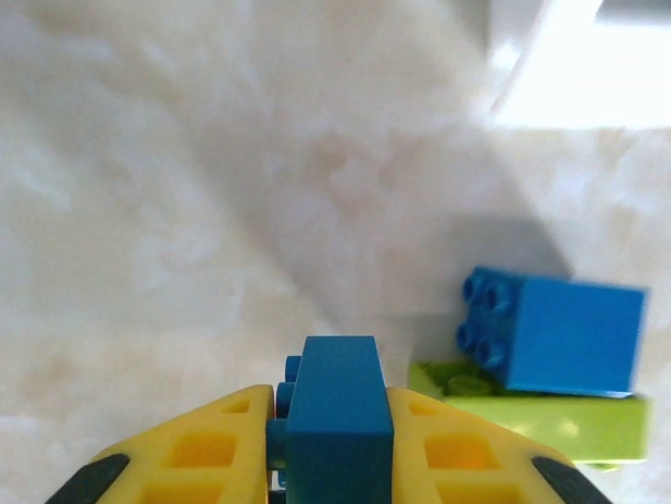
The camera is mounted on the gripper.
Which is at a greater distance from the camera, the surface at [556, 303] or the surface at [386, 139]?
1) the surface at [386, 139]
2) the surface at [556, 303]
1
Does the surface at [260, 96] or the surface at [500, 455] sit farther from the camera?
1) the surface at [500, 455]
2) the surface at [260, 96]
2
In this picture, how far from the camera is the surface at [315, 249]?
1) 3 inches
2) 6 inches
2
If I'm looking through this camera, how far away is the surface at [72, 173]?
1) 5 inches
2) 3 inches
1
